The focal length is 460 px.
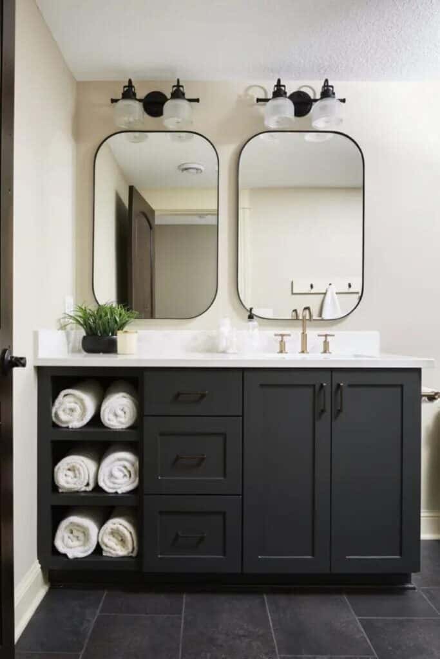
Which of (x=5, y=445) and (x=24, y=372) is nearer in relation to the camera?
(x=5, y=445)

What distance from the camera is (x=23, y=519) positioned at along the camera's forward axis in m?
1.62

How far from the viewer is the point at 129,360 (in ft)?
5.74

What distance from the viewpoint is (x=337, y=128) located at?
90.3 inches

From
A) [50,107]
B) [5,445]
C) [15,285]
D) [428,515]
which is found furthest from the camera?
[428,515]

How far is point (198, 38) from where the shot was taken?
1.95m

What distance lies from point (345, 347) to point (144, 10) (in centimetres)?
170

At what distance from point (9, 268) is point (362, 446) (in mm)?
1380

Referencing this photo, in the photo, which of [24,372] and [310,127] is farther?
[310,127]

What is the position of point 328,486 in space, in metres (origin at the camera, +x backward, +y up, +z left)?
(-1.75, -0.60, -0.42)

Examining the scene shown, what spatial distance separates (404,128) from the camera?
7.55ft

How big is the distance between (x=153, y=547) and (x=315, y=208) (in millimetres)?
1694

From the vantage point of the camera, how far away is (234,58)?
6.87 feet

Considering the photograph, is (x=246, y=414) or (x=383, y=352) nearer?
(x=246, y=414)

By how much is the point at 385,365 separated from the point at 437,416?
0.82 meters

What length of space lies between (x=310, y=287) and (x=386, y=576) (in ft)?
4.24

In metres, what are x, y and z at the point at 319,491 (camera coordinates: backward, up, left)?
(-1.75, -0.62, -0.38)

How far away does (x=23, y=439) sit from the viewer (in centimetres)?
163

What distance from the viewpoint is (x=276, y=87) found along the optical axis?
216 centimetres

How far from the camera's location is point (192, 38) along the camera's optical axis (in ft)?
6.42

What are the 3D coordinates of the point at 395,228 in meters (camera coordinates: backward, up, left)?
(-2.30, 0.51, -0.88)

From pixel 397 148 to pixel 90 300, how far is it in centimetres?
172

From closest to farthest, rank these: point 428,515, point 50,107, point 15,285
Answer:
point 15,285
point 50,107
point 428,515
